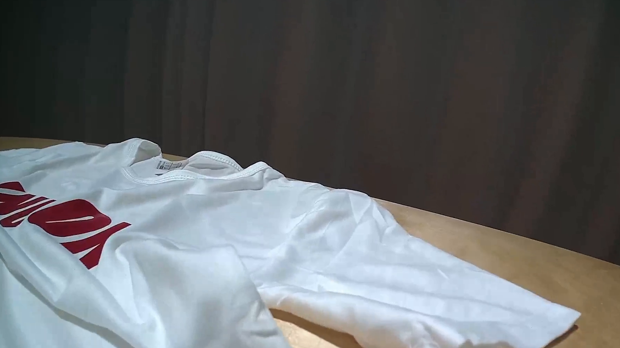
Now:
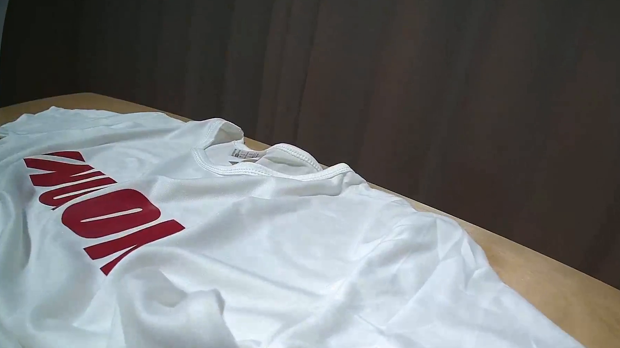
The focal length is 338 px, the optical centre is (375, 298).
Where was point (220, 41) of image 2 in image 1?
[116, 67]
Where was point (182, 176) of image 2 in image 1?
[120, 188]
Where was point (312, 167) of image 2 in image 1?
[233, 168]
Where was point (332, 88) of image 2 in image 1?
[233, 100]
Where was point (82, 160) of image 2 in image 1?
[22, 190]
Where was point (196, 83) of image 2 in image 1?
[96, 112]
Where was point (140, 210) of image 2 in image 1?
[93, 217]
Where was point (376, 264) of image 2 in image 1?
[306, 230]
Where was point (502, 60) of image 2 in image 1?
[390, 56]
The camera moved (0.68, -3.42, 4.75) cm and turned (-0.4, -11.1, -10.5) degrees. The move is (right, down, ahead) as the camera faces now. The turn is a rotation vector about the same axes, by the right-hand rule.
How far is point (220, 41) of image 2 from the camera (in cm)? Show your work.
Match in image 1: (116, 67)
Lens distortion: too large to triangulate
Depth by eye ≈ 100.8 cm
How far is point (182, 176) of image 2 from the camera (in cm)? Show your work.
Match in image 1: (120, 188)
Lens distortion: too large to triangulate
Depth by eye ≈ 26.3 cm
